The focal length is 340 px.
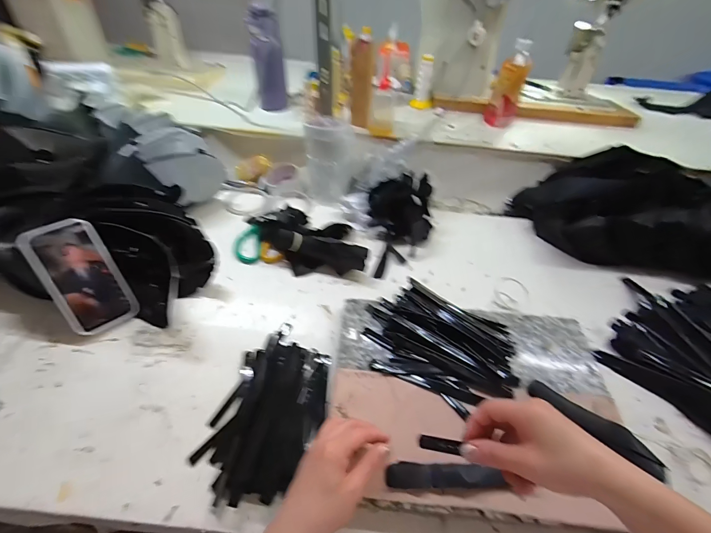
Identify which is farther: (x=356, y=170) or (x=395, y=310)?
(x=356, y=170)

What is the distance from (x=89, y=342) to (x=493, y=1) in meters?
1.047

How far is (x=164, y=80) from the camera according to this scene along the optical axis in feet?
2.991

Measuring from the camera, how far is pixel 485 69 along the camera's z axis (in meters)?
0.865

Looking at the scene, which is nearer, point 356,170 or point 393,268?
point 393,268

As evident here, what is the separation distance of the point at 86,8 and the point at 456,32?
3.611 ft

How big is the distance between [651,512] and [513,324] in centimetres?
30.0

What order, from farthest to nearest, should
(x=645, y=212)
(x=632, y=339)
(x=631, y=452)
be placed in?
(x=645, y=212)
(x=632, y=339)
(x=631, y=452)

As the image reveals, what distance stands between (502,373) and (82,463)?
1.745 ft

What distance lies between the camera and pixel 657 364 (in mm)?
497

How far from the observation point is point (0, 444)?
1.349 ft

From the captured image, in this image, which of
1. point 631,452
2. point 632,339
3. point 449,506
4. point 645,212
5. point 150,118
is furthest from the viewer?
point 150,118

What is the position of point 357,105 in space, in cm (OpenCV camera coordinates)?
(0.5, -37.9, 79.3)

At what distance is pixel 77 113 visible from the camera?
2.140 ft

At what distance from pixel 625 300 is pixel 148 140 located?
95.0cm

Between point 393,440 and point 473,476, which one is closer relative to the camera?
point 473,476

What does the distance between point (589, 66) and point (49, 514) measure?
132.8 cm

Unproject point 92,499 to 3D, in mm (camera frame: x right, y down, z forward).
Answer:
(-295, 261, 376)

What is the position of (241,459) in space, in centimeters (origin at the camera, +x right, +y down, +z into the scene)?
(-13.6, 22.9, 40.0)

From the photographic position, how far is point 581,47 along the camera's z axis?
2.806ft

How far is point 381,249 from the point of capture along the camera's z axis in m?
0.663

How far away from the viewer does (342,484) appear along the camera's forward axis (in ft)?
1.039

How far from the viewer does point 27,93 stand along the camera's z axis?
0.598 m
